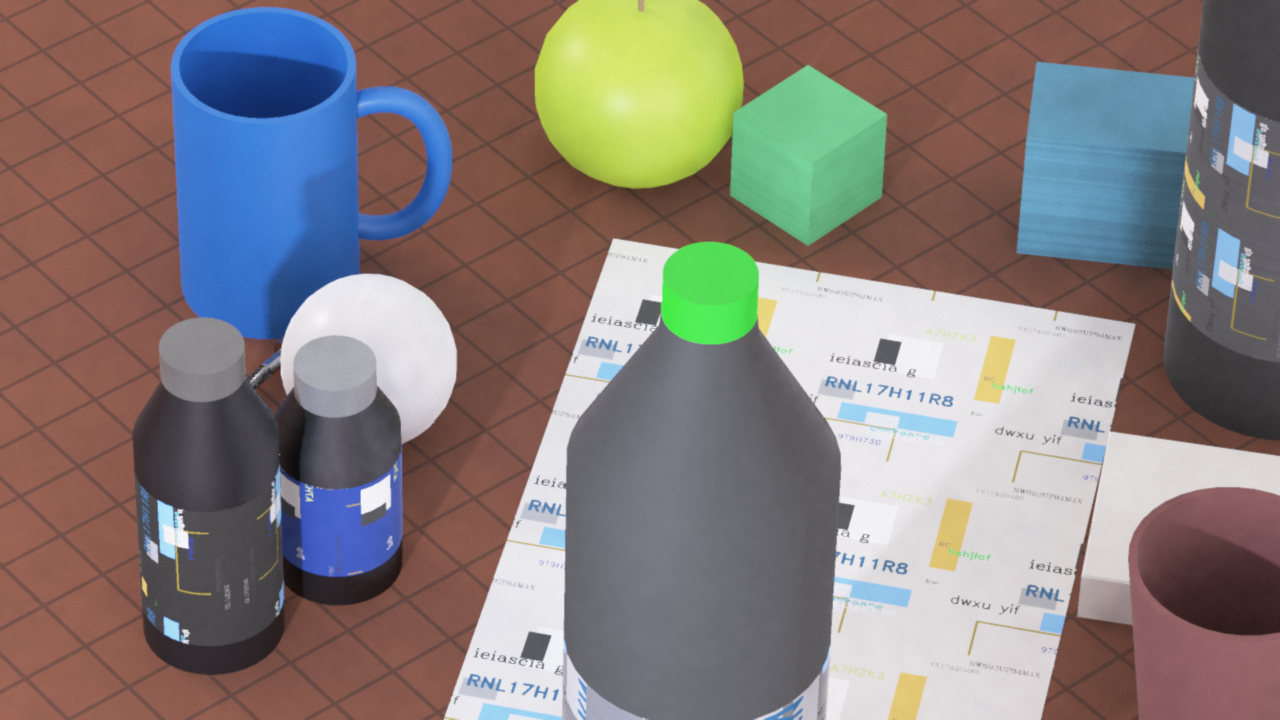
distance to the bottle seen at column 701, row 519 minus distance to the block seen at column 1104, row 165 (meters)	-0.43
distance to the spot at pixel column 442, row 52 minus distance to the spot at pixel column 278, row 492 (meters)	0.30
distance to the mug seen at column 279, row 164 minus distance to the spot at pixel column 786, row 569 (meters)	0.34
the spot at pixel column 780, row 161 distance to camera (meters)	2.18
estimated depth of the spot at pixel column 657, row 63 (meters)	2.16
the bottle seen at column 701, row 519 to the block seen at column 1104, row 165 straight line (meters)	0.48
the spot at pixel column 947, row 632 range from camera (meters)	2.03
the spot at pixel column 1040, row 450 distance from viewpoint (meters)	2.10
